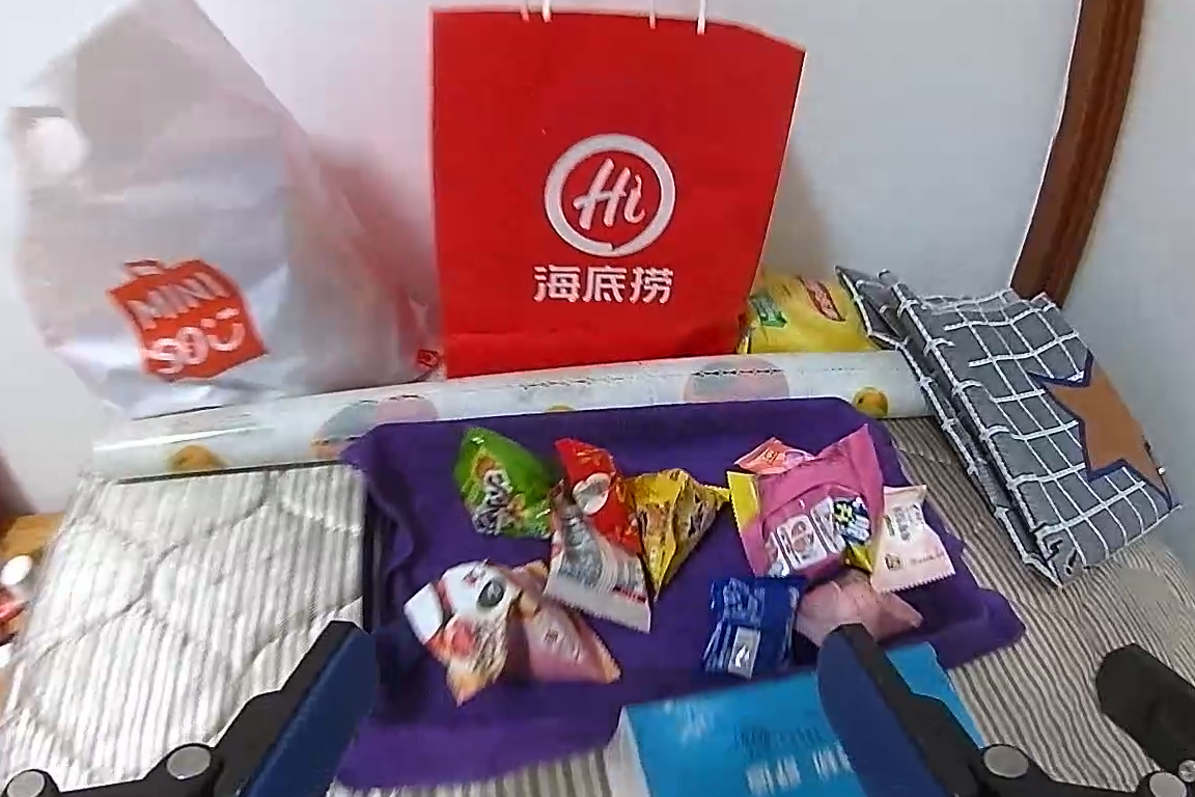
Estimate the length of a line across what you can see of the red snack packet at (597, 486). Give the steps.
Physical size ≈ 6.3 cm
Endpoints: (578, 441), (625, 550)
Size in pixels = √((625 - 578)² + (550 - 441)²) = 119 px
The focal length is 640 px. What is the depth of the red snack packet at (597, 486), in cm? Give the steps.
Distance = focal length · physical size / size in pixels = 640 · 6.3 / 119 = 33.9 cm
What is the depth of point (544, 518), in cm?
33.9
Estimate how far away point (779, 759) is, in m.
0.215
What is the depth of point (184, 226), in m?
0.279
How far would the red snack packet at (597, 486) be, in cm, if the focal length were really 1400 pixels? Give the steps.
Distance = focal length · physical size / size in pixels = 1400 · 6.3 / 119 = 74.1 cm
